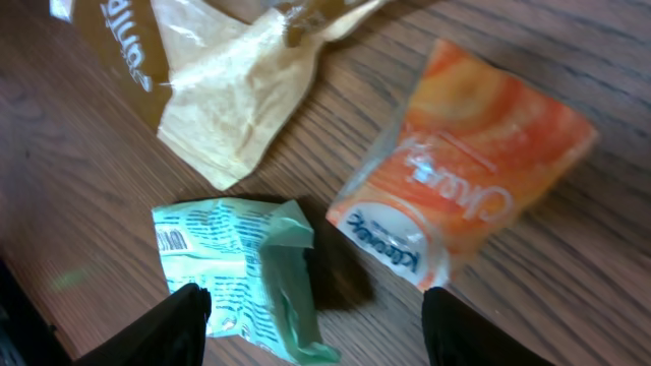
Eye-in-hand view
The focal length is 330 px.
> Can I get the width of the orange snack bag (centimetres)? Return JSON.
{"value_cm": 5.1}
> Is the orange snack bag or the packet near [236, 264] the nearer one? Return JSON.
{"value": "orange snack bag"}
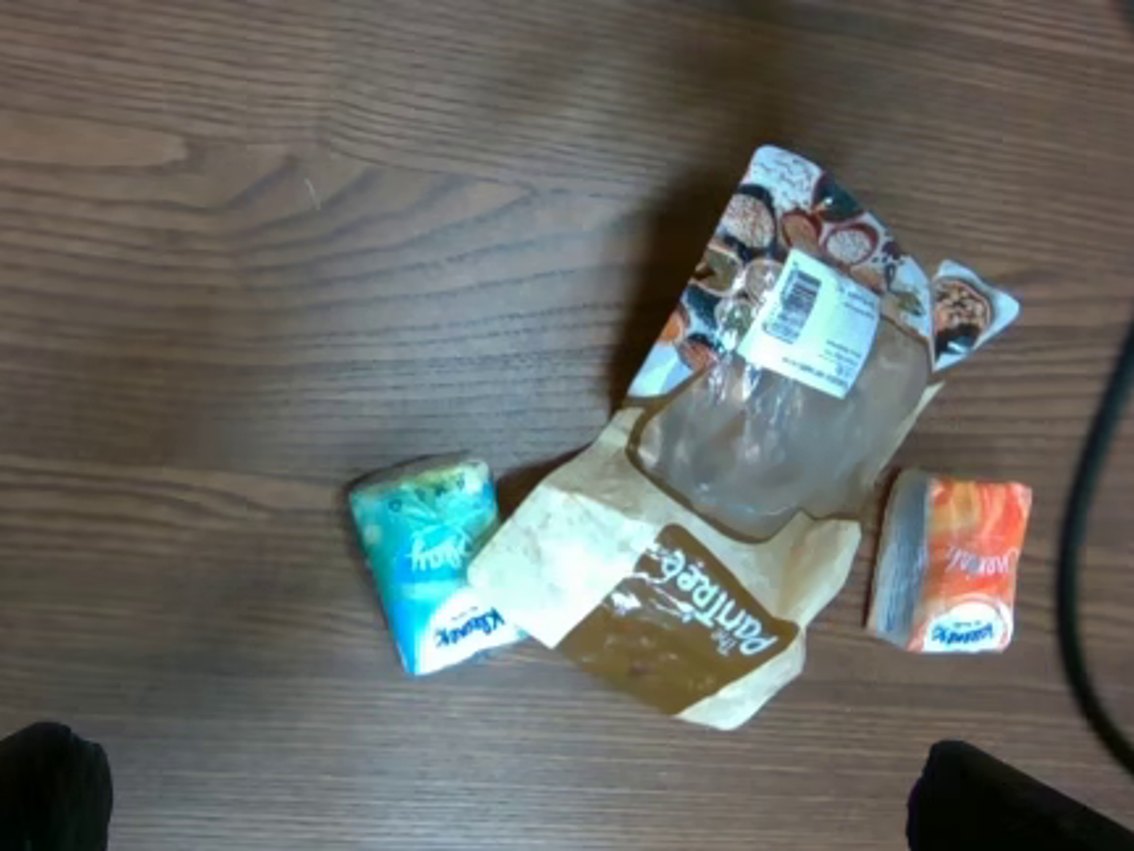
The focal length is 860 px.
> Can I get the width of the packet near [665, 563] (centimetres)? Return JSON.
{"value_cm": 10.6}
